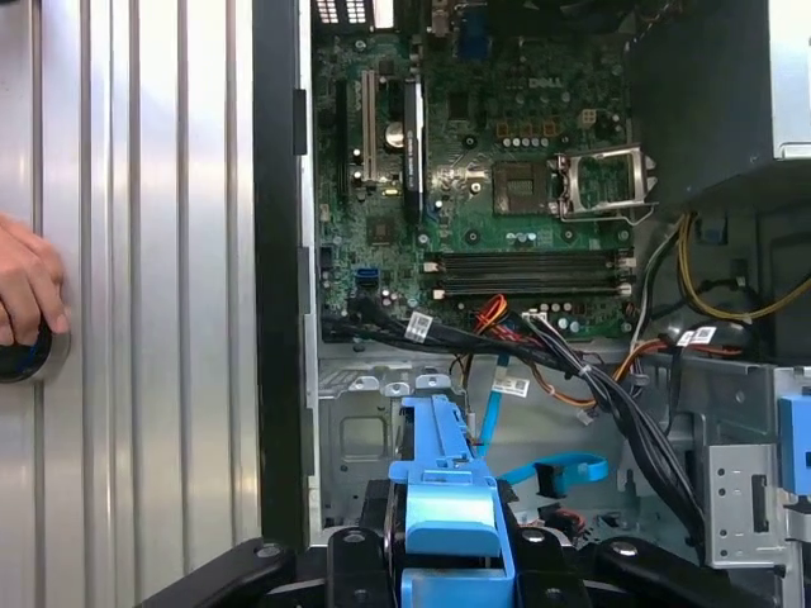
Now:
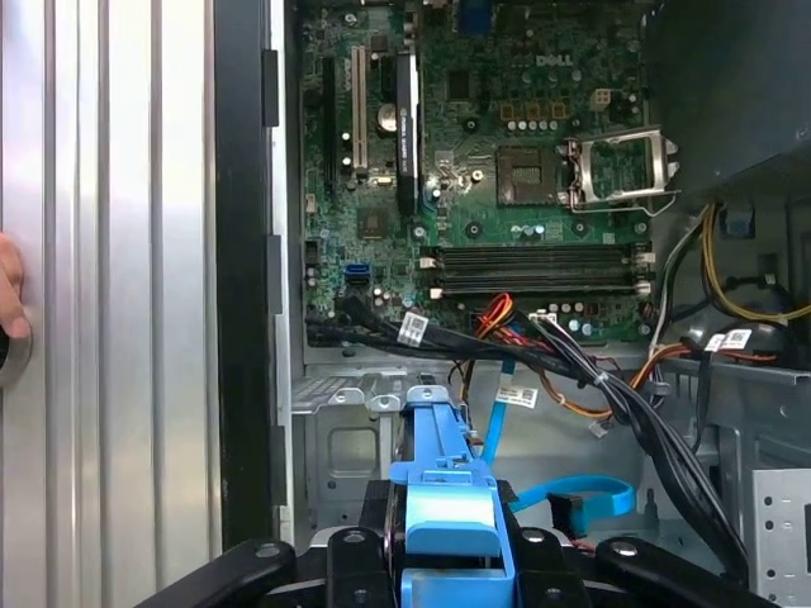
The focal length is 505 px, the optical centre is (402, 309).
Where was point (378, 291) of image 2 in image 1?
[386, 293]
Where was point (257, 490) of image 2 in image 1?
[290, 462]
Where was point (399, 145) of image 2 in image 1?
[406, 162]
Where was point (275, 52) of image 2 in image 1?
[304, 89]
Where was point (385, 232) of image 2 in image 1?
[392, 239]
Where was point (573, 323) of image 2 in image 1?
[562, 321]
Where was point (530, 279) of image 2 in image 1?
[523, 281]
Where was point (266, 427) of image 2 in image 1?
[298, 409]
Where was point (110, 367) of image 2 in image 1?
[141, 362]
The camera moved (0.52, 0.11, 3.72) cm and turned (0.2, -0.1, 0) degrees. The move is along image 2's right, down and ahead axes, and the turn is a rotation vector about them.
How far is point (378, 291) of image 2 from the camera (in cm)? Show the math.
Same point in image 1: (386, 293)
Lens distortion: small
Without the rotation = (386, 293) rotated by (-0.2, 0.1, 0) degrees = (387, 295)
Disparity in x = 387 − 378 = 9 px, too small to triangulate
Estimated depth ≈ 34.4 cm
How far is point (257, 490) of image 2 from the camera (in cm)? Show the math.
Same point in image 1: (290, 462)
Lens distortion: small
Without the rotation = (290, 462) rotated by (-0.2, 0.1, 0) degrees = (291, 464)
Disparity in x = 291 − 257 = 34 px
Pixels from centre = 291 − 402 = -111 px
Depth = (focal length × move right − pixels from centre × move ahead) / disparity = (505 × 0.52 − (-111) × 3.72) / 34 = (262.6 − (-412.92)) / 34 = 675.52 / 34 = 19.9 cm
